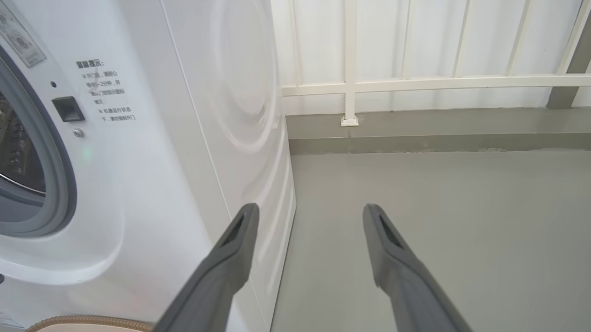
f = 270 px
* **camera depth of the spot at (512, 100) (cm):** 119.3
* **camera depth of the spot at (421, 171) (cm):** 97.7
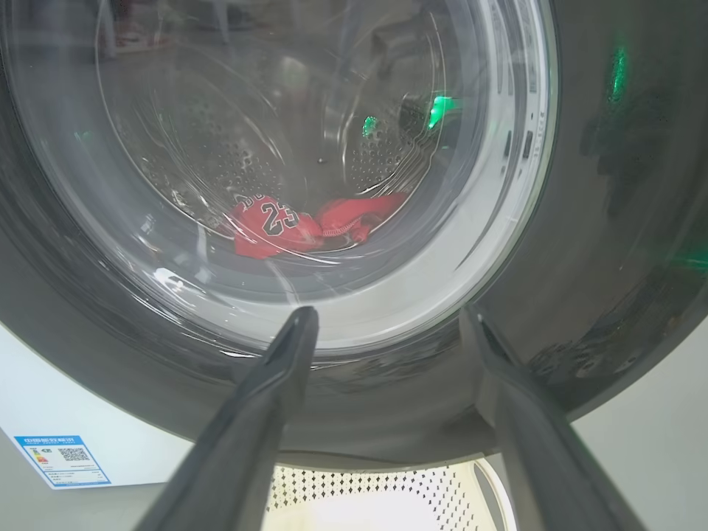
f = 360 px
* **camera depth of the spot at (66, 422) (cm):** 40.1
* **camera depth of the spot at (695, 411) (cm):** 65.0
